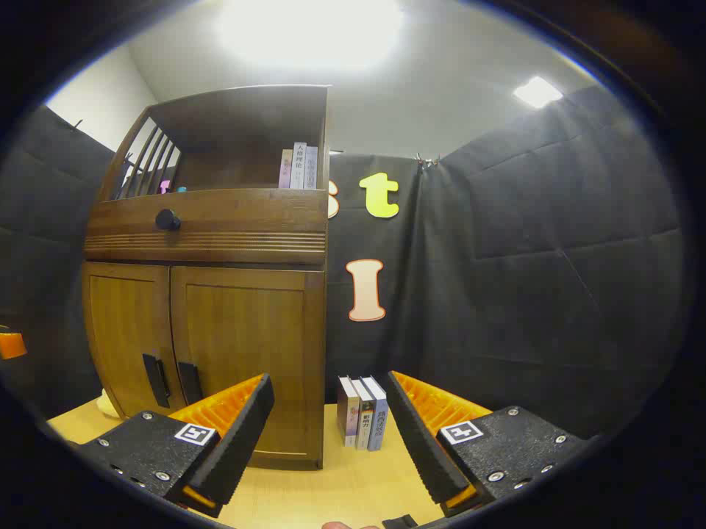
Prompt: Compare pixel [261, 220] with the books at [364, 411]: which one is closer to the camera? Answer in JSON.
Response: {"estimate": "pixel [261, 220]"}

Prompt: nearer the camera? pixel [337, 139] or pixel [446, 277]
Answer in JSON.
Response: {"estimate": "pixel [446, 277]"}

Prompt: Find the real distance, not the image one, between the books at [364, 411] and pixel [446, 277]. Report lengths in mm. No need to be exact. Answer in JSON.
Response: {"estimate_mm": 605}

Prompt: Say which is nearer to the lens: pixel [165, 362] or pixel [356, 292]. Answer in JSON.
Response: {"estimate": "pixel [165, 362]"}

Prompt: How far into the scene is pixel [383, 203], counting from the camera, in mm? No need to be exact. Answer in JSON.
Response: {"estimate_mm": 1205}

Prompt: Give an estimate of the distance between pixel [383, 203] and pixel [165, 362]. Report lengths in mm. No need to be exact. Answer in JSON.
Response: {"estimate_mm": 1193}

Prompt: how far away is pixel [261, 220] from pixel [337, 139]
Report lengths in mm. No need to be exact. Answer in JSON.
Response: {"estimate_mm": 1347}

